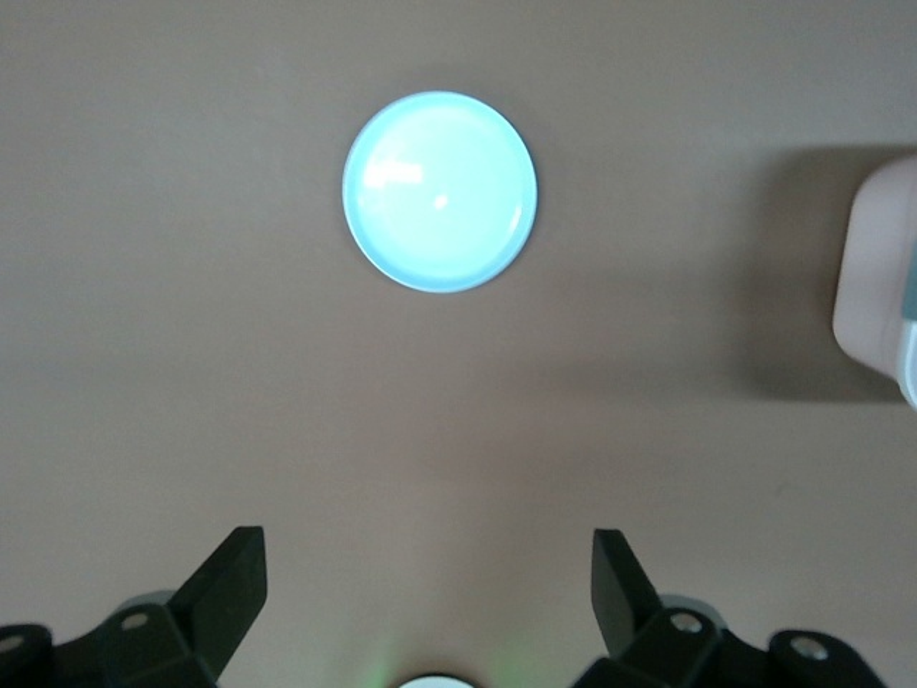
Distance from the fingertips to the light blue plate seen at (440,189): forty-four centimetres.
